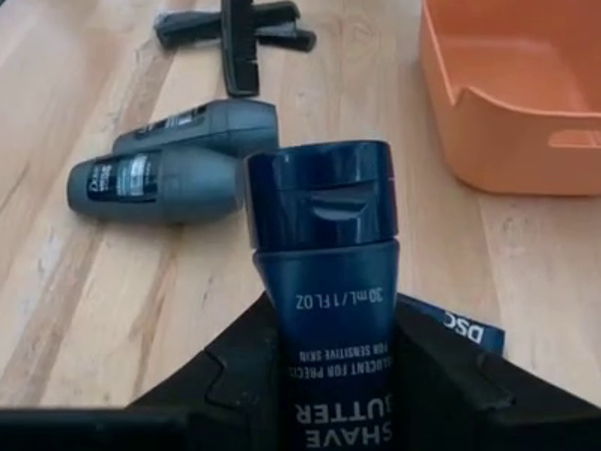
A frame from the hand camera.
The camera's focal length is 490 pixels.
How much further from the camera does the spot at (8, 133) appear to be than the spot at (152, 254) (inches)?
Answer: 2.2 inches.
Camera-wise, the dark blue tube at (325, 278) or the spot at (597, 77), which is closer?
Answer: The dark blue tube at (325, 278).
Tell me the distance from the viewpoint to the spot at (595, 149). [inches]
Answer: 11.0 inches.
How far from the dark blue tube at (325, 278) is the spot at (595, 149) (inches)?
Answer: 10.2 inches.
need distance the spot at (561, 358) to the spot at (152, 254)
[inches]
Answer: 9.0 inches.
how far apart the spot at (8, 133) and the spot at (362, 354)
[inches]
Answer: 13.6 inches.
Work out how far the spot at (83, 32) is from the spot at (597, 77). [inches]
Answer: 16.3 inches.
